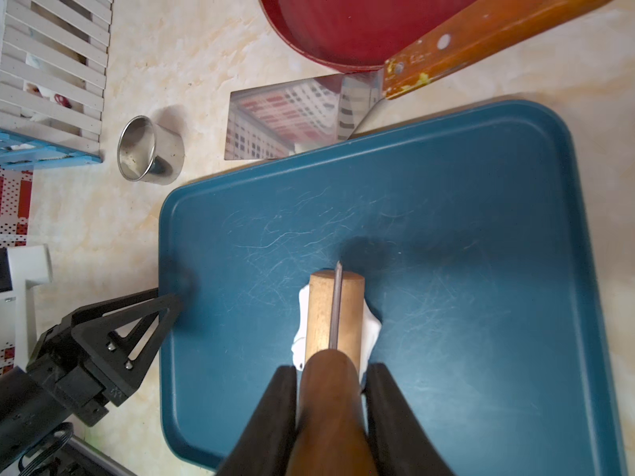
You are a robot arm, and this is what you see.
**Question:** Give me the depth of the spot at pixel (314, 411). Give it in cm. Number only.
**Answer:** 7.4

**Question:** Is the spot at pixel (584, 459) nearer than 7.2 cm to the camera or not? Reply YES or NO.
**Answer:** NO

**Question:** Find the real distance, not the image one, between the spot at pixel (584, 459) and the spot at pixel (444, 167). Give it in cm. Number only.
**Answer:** 18.4

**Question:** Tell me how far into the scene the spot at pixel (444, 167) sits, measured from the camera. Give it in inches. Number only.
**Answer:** 7.5

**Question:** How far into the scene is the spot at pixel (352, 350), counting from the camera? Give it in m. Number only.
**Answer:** 0.163

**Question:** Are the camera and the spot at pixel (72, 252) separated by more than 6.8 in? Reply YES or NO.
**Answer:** YES

